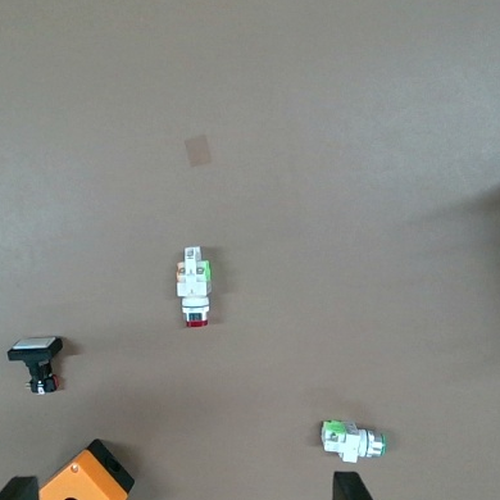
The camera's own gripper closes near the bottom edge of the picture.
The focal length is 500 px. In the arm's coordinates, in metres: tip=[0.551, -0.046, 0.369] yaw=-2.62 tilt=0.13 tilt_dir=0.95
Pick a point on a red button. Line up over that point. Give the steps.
Red button: at (192, 289)
Spot straight below the gripper: (254, 304)
Gap right in the picture ≈ -0.060 m
Gap up in the picture ≈ 0.023 m
Picture right, in the arm's axes = (cos(yaw), sin(yaw)) = (cos(-2.62), sin(-2.62)) = (-0.867, -0.498)
Picture up, in the arm's axes = (-sin(yaw), cos(yaw)) = (0.498, -0.867)
Move = gap right * picture right + gap up * picture up = -0.060 * (-0.867, -0.498) + 0.023 * (0.498, -0.867) = (0.063, 0.010) m
Target = tip + move = (0.551, -0.046) + (0.063, 0.010) = (0.614, -0.036) m
Distance to move = sqrt(0.063^2 + 0.010^2) = 0.064 m
Already lined up (within 0.02 m)? 0.064 >= 0.02, so no
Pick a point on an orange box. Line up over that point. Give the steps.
Orange box: at (82, 495)
Spot straight below the gripper: (254, 304)
Gap right in the picture ≈ -0.177 m
Gap up in the picture ≈ -0.191 m
Picture right, in the arm's axes = (cos(yaw), sin(yaw)) = (cos(-2.62), sin(-2.62)) = (-0.867, -0.498)
Picture up, in the arm's axes = (-sin(yaw), cos(yaw)) = (0.498, -0.867)
Move = gap right * picture right + gap up * picture up = -0.177 * (-0.867, -0.498) + (-0.191) * (0.498, -0.867) = (0.058, 0.254) m
Target = tip + move = (0.551, -0.046) + (0.058, 0.254) = (0.609, 0.208) m
Distance to move = sqrt(0.058^2 + 0.254^2) = 0.261 m
Already lined up (within 0.02 m)? 0.261 >= 0.02, so no
